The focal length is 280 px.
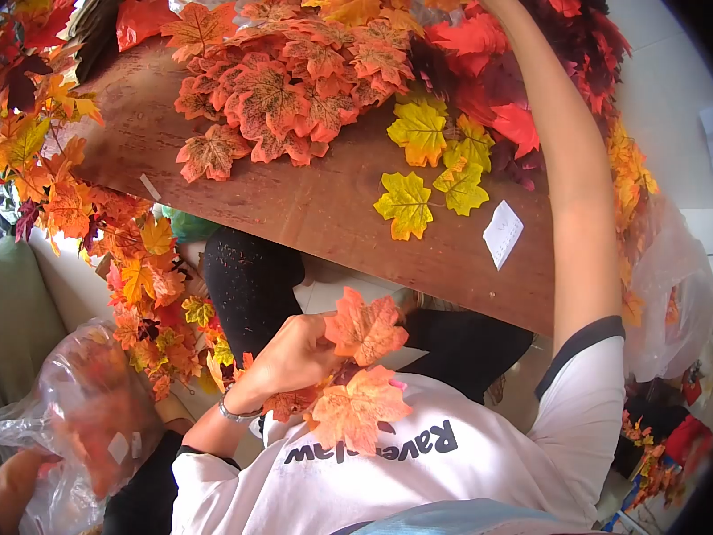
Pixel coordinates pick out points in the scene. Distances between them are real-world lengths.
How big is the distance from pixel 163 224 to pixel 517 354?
778 mm

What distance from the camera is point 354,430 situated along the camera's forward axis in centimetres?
21.2

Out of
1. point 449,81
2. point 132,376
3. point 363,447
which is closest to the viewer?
point 363,447

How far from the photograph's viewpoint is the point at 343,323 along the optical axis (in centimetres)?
26.7

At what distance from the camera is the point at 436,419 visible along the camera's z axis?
0.744 feet

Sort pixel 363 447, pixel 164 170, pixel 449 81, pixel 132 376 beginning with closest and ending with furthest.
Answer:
1. pixel 363 447
2. pixel 164 170
3. pixel 449 81
4. pixel 132 376

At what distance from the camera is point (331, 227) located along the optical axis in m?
0.36

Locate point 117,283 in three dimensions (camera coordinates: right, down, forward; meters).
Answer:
(-0.708, 0.047, 0.586)

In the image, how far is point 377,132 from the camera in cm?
36.0

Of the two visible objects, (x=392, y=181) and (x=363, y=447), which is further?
(x=392, y=181)

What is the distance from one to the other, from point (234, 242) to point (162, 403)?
2.696ft

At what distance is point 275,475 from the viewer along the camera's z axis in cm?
19.7

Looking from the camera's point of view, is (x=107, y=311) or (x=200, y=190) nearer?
(x=200, y=190)

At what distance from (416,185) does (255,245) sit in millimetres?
238

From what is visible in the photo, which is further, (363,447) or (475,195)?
(475,195)

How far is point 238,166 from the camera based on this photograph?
325mm

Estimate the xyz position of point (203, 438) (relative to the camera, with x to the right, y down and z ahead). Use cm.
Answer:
(-18.4, 21.1, 25.0)

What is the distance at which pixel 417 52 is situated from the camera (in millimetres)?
289

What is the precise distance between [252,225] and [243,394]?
207 mm

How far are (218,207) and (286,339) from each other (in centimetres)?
20.3

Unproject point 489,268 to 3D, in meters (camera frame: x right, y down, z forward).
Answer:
(0.215, 0.002, 0.408)

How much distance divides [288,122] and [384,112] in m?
0.16

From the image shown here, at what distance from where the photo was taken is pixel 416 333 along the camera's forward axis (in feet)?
2.09
